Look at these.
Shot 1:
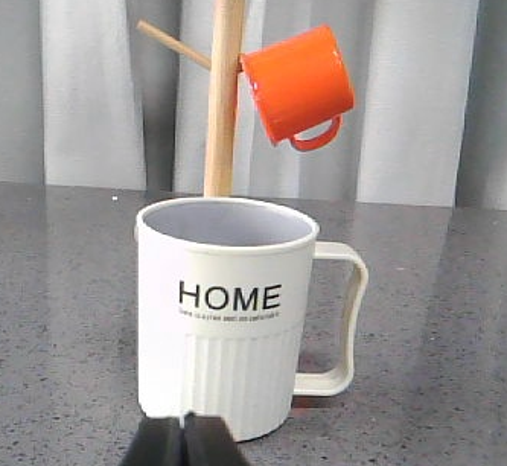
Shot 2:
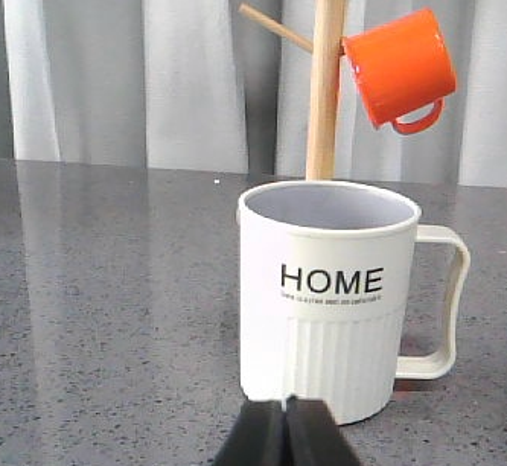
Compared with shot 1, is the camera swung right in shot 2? No
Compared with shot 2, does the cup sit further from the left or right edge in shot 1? Right
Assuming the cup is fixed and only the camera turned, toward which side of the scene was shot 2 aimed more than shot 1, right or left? Left
